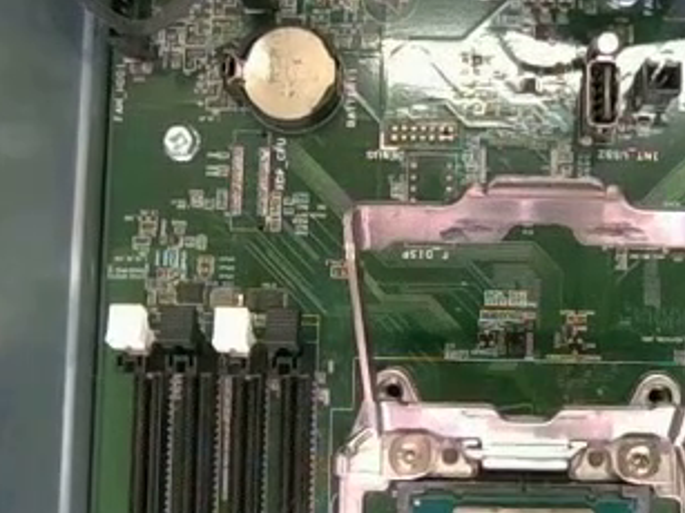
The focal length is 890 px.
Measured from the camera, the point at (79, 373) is 0.19 m away.
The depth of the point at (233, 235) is 0.20 m.
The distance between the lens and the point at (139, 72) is 0.20 m.
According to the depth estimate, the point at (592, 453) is 0.17 m from the camera.
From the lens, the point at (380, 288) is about 0.19 m away.
